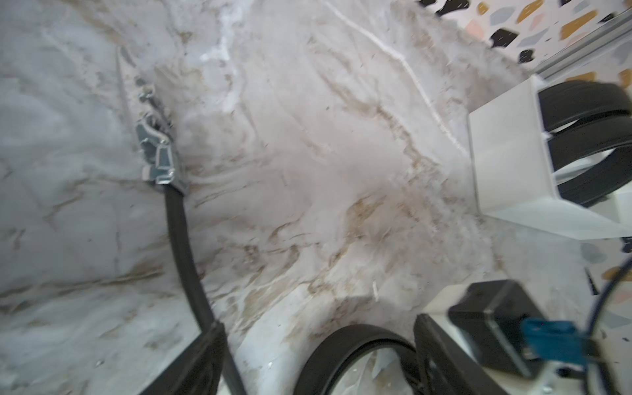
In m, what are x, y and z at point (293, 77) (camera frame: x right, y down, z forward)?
(-0.019, -0.121, 0.223)

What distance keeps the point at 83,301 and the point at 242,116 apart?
159mm

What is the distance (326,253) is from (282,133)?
11.1cm

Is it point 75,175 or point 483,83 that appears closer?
point 75,175

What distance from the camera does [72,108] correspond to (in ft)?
0.485

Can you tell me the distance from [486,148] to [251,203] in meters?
0.316

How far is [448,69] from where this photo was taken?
0.349 meters

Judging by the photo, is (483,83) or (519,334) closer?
(519,334)

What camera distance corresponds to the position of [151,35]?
17.7cm

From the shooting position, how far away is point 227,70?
197 mm

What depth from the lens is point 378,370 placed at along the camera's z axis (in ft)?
0.644

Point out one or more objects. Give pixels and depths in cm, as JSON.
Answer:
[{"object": "grey metal buckle", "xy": [157, 160], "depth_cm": 14.2}]

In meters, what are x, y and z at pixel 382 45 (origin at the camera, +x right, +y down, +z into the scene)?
(0.093, -0.199, 0.293)

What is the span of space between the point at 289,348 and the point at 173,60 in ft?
0.766

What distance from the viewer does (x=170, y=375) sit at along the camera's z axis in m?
0.068

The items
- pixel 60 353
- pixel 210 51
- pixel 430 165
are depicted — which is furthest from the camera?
pixel 430 165

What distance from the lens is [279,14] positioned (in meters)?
0.233

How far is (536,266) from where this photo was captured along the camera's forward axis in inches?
13.24
